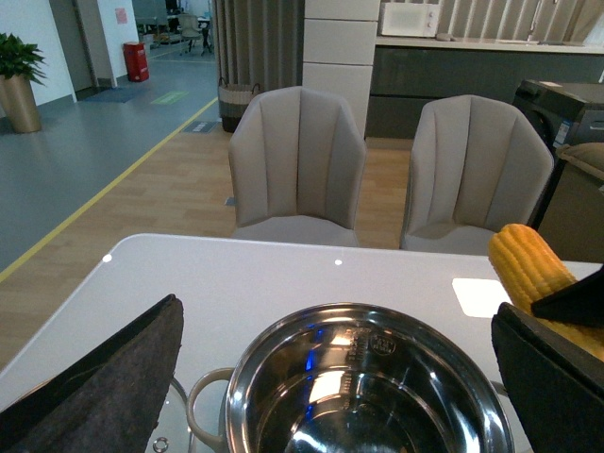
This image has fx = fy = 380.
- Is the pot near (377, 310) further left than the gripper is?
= No
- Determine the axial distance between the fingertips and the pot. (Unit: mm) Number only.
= 241
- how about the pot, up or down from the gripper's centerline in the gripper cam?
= down
